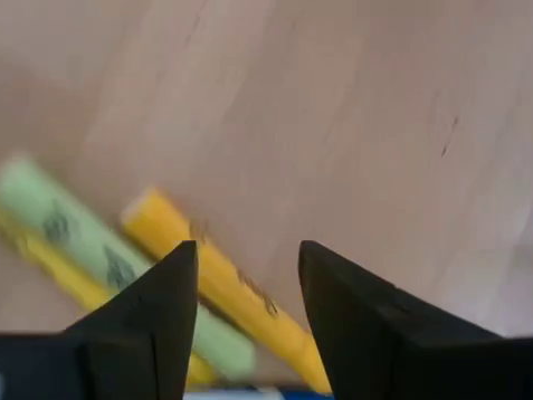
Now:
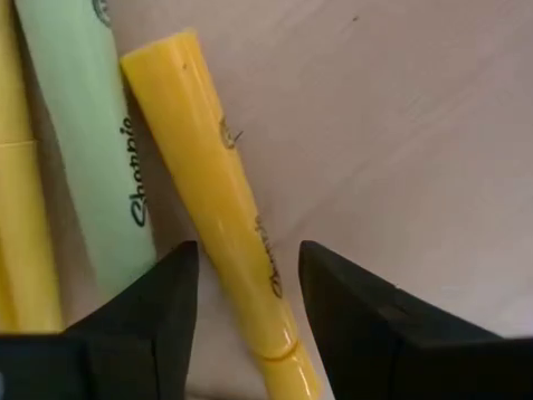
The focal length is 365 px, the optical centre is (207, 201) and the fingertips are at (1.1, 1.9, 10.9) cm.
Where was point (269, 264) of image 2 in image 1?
[260, 298]
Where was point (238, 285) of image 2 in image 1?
[241, 315]
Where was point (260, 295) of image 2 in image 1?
[261, 318]
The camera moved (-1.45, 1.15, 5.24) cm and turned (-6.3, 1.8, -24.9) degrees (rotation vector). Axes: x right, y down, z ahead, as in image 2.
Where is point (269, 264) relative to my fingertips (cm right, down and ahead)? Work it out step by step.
Same point in image 1: (260, 298)
Lens distortion: small
Without the rotation = (260, 298) rotated by (6.3, -1.8, 24.9) degrees = (212, 267)
Shift in x = 212 − 269 = -57 px
Pixels from centre = 212 − 207 = 5 px
Depth = (focal length × move right − pixels from centre × move ahead) ÷ shift = (365 × (-1.45) − 5 × 5.24) ÷ (-57) = (-529.25 − 26.2) ÷ (-57) = -555.45 ÷ (-57) = 9.7 cm
Right of the camera = (x − centre x) × depth ÷ focal length = (269 − 207) × 9.7 ÷ 365 = 1.6 cm
Down from the camera = (y − centre y) × depth ÷ focal length = (264 − 201) × 9.7 ÷ 365 = 1.7 cm
From the fingertips = (right, down, depth) − fingertips = (1.6, 1.7, 9.7) − (1.1, 1.9, 10.9) = (0.5, -0.2, -1.2) cm
Between the fingers? yes
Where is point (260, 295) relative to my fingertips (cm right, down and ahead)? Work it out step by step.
Same point in image 1: (261, 318)
Lens distortion: small
Without the rotation = (261, 318) rotated by (6.3, -1.8, 24.9) degrees = (204, 285)
Shift in x = 204 − 260 = -56 px
Pixels from centre = 204 − 207 = -3 px
Depth = (focal length × move right − pixels from centre × move ahead) ÷ shift = (365 × (-1.45) − (-3) × 5.24) ÷ (-56) = (-529.25 − (-15.72)) ÷ (-56) = -513.53 ÷ (-56) = 9.2 cm
Right of the camera = (x − centre x) × depth ÷ focal length = (260 − 207) × 9.2 ÷ 365 = 1.3 cm
Down from the camera = (y − centre y) × depth ÷ focal length = (295 − 201) × 9.2 ÷ 365 = 2.4 cm
From the fingertips = (right, down, depth) − fingertips = (1.3, 2.4, 9.2) − (1.1, 1.9, 10.9) = (0.2, 0.5, -1.7) cm
Between the fingers? yes
